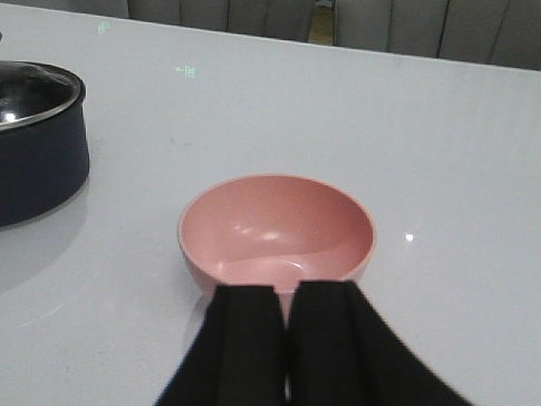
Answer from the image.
**Is the point at (350, 150) further away from the camera than the point at (211, 365)?**
yes

**Is the point at (306, 287) further away from the camera than the point at (274, 97)?**
no

**Is the point at (108, 139) further away from the camera than the point at (245, 349)?**
yes

**Say whether the point at (243, 382) is located less than 0.03 m from the camera that shot this.**
no

